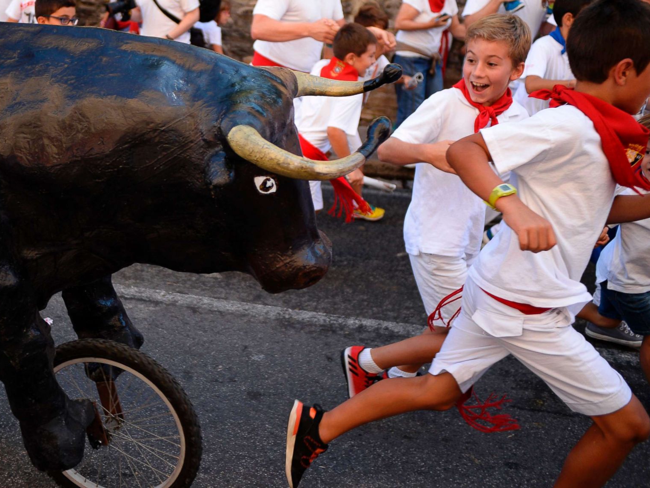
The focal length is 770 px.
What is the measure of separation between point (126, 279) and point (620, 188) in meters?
2.85

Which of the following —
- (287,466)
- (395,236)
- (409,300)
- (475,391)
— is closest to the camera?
(287,466)

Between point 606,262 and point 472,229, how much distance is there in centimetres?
85

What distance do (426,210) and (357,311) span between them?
137 cm

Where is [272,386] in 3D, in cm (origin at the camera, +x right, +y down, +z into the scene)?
(-24, 65, 350)

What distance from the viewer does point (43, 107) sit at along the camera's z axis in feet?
7.14

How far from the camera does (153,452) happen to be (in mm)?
2833

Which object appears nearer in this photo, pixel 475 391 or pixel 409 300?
pixel 475 391

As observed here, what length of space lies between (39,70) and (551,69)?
3.61 meters

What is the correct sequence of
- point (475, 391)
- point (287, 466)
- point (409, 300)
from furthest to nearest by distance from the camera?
point (409, 300)
point (475, 391)
point (287, 466)

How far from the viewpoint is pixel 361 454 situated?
3025 mm

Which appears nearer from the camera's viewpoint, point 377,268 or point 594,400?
point 594,400

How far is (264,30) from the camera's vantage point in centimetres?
512

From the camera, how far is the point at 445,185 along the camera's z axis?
3096 millimetres

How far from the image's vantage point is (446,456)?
3.03 metres

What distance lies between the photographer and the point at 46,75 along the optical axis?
2.21 metres

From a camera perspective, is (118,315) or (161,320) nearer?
(118,315)

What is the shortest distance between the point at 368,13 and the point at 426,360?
3656mm

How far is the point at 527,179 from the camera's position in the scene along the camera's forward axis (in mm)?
2277

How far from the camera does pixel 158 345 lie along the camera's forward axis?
384cm

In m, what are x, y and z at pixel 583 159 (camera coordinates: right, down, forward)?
(0.74, -0.24, 2.20)

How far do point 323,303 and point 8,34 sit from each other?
2.54 m

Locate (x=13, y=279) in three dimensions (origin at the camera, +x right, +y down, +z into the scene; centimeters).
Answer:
(-90, 10, 221)
